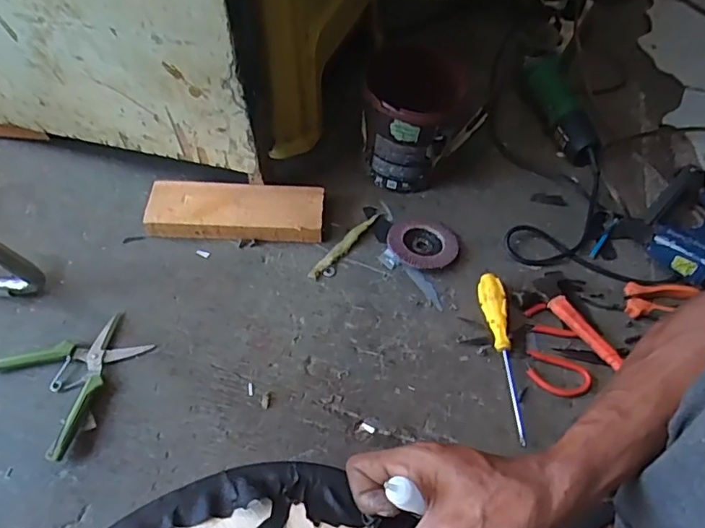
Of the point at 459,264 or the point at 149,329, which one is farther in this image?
the point at 459,264

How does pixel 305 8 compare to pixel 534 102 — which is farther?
pixel 534 102

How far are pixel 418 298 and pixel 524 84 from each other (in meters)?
0.468

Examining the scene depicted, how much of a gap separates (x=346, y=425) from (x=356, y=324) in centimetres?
13.3

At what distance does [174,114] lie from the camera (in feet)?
2.249

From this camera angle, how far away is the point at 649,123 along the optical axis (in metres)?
0.928

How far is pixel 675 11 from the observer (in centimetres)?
117.5

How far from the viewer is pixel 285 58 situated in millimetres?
734

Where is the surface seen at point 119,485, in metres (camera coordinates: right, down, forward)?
(-0.246, 0.234, 0.556)

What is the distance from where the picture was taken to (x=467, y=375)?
0.652 meters

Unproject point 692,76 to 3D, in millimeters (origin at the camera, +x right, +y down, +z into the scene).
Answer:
(630, -344, 1012)

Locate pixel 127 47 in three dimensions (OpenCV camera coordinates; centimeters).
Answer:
(-25.0, -23.9, 61.4)

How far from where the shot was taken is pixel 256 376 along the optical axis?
0.638 meters

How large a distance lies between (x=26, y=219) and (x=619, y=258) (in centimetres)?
83.4

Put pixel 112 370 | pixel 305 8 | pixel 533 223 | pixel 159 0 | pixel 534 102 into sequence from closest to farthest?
pixel 159 0 → pixel 112 370 → pixel 305 8 → pixel 533 223 → pixel 534 102

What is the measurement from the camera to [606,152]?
855 millimetres

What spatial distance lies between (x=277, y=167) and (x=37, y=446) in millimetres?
469

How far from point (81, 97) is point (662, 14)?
1.135m

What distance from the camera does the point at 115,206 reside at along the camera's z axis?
769mm

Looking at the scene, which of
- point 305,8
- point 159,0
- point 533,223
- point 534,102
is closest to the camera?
point 159,0

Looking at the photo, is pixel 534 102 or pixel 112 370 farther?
pixel 534 102

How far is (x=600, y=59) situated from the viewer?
39.21 inches

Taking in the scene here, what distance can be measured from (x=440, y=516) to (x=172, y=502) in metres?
0.162
